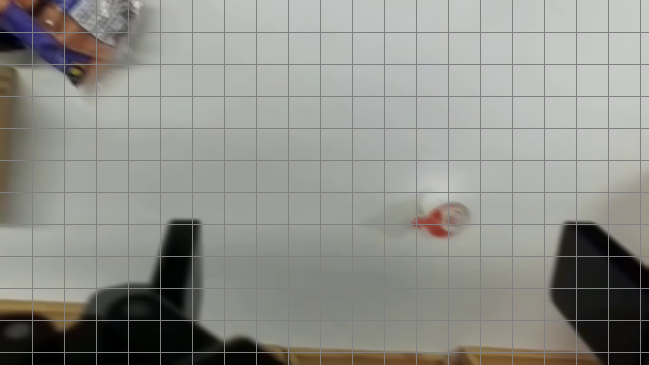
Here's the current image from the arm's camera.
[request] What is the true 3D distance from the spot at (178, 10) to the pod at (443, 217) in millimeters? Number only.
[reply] 262
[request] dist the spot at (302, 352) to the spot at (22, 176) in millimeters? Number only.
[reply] 292
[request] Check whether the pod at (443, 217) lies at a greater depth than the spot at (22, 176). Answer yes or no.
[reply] yes
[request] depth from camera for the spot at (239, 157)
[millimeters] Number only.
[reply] 504
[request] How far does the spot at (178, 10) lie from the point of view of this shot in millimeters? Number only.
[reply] 440
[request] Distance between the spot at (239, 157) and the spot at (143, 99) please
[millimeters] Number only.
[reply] 87
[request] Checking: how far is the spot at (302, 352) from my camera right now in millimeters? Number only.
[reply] 605
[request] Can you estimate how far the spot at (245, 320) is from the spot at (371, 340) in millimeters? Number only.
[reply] 123
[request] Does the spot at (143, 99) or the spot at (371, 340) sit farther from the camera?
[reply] spot at (371, 340)
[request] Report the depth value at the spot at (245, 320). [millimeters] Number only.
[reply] 581
